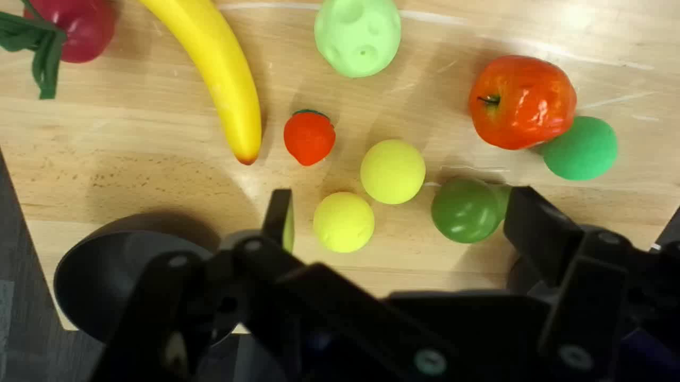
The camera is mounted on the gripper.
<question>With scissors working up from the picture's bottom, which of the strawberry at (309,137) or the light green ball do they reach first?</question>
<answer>The strawberry.</answer>
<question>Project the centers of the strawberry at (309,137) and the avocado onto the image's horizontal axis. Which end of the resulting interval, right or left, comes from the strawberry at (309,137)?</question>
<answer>Left.</answer>
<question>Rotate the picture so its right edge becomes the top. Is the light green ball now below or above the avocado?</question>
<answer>Below.</answer>
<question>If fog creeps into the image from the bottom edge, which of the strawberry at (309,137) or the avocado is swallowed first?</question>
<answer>The avocado.</answer>
